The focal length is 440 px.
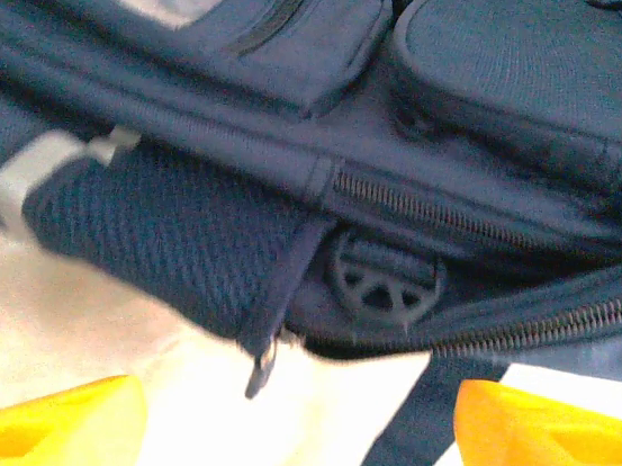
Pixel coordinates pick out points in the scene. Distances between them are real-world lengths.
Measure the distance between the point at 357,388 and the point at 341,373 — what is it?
0.036 ft

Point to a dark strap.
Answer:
(394,450)

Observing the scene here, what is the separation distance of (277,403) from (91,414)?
0.138 meters

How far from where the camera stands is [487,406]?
80 mm

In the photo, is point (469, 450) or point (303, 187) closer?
point (469, 450)

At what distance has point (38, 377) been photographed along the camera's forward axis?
16.4cm

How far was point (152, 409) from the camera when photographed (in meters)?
0.176

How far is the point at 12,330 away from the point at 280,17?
166 mm

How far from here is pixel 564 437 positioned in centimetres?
7.1

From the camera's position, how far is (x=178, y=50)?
13.5 centimetres

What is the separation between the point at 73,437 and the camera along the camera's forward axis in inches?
2.56

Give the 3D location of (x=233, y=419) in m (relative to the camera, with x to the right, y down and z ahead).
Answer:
(-0.033, 0.080, 0.188)

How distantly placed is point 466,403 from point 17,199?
0.392ft

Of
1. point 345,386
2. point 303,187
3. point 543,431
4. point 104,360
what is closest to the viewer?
point 543,431

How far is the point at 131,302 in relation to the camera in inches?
7.49

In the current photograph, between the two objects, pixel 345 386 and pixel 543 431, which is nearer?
pixel 543 431

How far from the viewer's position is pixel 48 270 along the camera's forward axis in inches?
7.13

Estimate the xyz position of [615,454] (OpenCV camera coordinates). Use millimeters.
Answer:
(47, 34, 69)
